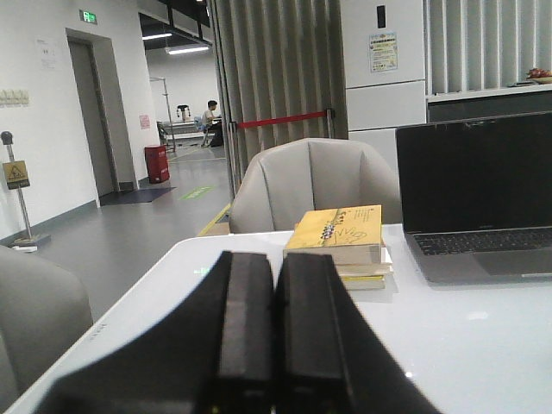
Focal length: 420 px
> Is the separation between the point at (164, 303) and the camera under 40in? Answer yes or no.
yes
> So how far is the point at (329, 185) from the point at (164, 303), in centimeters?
Straight line: 65.8cm.
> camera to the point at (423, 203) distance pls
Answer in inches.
31.8in.
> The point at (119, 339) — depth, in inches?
22.1in.
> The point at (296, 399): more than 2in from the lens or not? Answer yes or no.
yes
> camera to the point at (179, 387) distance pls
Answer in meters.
That's 0.066m.
